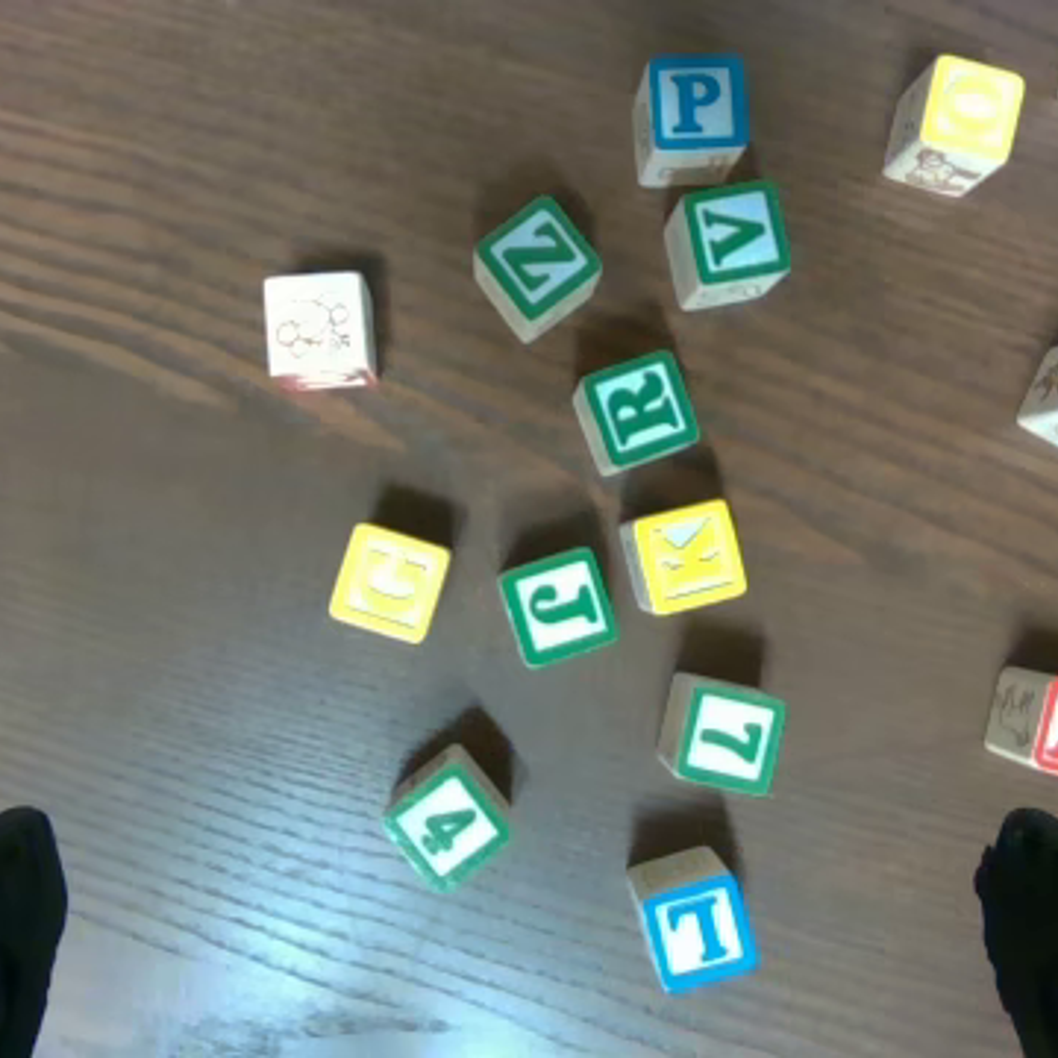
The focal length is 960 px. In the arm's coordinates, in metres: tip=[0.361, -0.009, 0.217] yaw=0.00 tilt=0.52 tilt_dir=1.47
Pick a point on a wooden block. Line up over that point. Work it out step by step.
Wooden block: pixel (445, 818)
Going straight down, the gripper lands at: (471, 669)
Offset right in the image ≈ -0.007 m
Offset up in the image ≈ -0.042 m
Image right, in the arm's axes = (cos(yaw), sin(yaw)) = (cos(0.00), sin(0.00)) = (1.000, 0.000)
Image up, in the arm's axes = (-sin(yaw), cos(yaw)) = (0.000, 1.000)
Move = offset right × image right + offset up × image up = -0.007 × (1.000, 0.000) + (-0.042) × (0.000, 1.000) = (-0.007, -0.042) m
New position = tip + move = (0.361, -0.009) + (-0.007, -0.042) = (0.354, -0.051) m
Distance to move = √((-0.007)² + (-0.042)²) = 0.043 m
Lined up to begin with (within 0.02 m)? 0.043 ≥ 0.02, so no
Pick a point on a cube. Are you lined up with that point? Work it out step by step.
Cube: pixel (956, 116)
Going straight down, the gripper lands at: (471, 669)
Offset right in the image ≈ 0.150 m
Offset up in the image ≈ 0.177 m
Image right, in the arm's axes = (cos(yaw), sin(yaw)) = (cos(0.00), sin(0.00)) = (1.000, 0.000)
Image up, in the arm's axes = (-sin(yaw), cos(yaw)) = (0.000, 1.000)
Move = offset right × image right + offset up × image up = 0.150 × (1.000, 0.000) + 0.177 × (0.000, 1.000) = (0.150, 0.177) m
New position = tip + move = (0.361, -0.009) + (0.150, 0.177) = (0.511, 0.168) m
Distance to move = √(0.150² + 0.177²) = 0.232 m
Lined up (within 0.02 m)? 0.232 ≥ 0.02, so no
